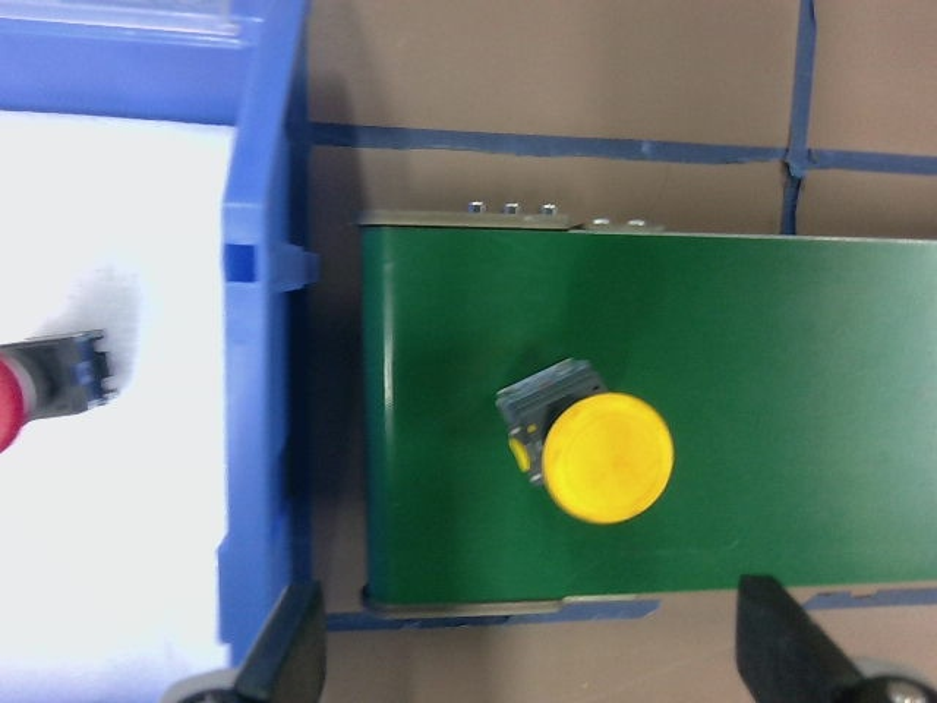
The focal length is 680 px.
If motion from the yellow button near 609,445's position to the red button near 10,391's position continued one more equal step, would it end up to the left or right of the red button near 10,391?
left
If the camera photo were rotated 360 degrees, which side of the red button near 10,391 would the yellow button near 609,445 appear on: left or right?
right
